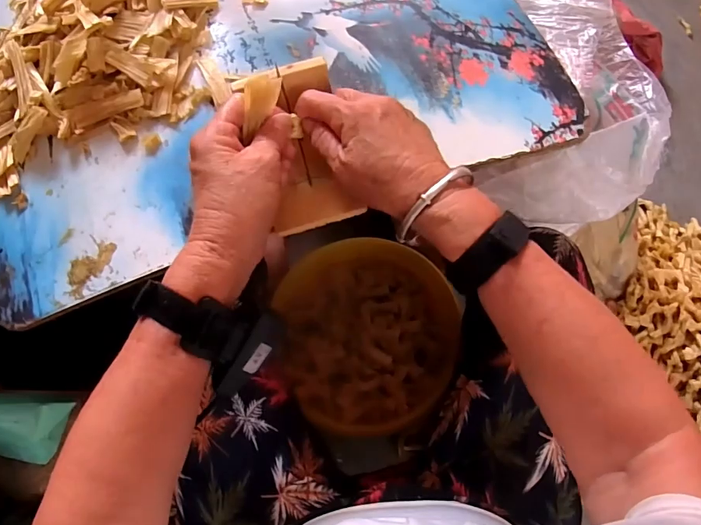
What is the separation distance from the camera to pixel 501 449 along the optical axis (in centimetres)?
41.4

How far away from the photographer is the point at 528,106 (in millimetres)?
408

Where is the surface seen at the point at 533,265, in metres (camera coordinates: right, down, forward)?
(0.113, -0.001, 0.283)

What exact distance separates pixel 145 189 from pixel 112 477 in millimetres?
250

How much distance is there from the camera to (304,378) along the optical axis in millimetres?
639

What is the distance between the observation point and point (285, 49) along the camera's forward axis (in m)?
0.425

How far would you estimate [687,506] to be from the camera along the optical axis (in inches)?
6.98

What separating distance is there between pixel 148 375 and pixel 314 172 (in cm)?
19.9

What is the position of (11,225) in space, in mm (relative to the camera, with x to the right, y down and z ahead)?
(-328, -50, 387)

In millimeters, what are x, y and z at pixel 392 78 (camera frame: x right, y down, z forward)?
(40, -167, 411)

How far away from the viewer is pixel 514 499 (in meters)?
0.388

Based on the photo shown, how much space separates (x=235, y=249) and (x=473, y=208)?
150mm

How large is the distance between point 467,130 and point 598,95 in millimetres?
382

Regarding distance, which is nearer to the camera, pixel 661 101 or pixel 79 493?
pixel 79 493

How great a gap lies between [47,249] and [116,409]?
0.221m

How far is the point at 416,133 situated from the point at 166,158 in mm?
220

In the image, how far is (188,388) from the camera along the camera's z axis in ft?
0.912

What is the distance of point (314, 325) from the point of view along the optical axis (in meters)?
0.664

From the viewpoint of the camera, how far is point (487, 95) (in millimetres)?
410
